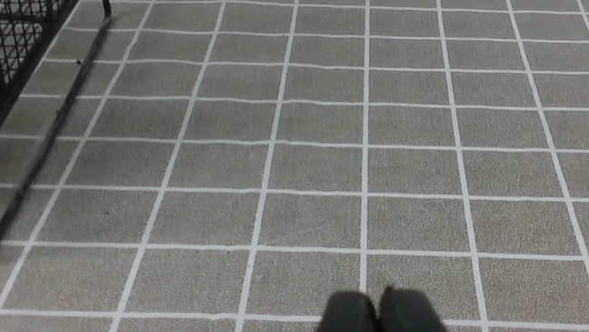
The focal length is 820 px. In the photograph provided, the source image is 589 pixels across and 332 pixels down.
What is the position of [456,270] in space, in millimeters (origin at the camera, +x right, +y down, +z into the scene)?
(69, 44, 348)

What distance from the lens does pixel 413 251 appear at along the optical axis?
1.175 ft

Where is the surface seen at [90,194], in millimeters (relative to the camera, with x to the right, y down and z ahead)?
(-96, 13, 398)

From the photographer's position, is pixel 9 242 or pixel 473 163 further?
pixel 473 163

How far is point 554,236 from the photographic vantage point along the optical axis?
1.193ft

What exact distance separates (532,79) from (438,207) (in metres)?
0.136

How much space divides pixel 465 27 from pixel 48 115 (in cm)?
26.3

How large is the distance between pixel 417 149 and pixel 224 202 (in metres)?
0.103

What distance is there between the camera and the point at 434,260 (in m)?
0.352

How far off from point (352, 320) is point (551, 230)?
0.285m

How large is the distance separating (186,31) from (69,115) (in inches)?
4.25

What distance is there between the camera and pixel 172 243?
36.8cm

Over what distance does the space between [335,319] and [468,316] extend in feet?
0.765

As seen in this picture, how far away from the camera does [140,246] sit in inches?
14.41

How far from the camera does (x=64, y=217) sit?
0.384 meters

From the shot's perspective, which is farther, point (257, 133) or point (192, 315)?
point (257, 133)

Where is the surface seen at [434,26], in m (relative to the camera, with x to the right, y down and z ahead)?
(0.091, -0.091, 0.530)

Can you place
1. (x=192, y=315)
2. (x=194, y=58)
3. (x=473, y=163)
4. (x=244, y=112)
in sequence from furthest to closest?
(x=194, y=58), (x=244, y=112), (x=473, y=163), (x=192, y=315)

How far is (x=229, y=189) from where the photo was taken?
1.305ft

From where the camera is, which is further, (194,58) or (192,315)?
(194,58)

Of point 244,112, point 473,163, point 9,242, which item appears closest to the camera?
point 9,242

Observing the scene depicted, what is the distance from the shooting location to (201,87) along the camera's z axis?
1.552 feet

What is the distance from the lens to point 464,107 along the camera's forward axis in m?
0.451
